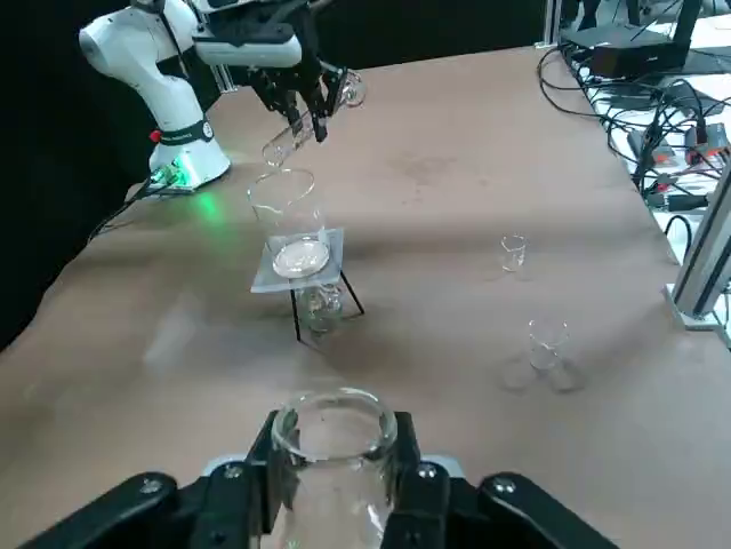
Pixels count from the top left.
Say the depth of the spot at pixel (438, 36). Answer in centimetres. 150.3 cm
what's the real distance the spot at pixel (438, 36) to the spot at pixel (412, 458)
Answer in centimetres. 165.5 cm
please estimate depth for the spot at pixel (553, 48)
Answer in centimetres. 142.3 cm
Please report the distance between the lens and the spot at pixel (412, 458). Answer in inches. 4.5 in
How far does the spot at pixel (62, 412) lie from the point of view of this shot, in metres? 0.682 m
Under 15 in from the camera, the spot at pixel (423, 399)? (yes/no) no
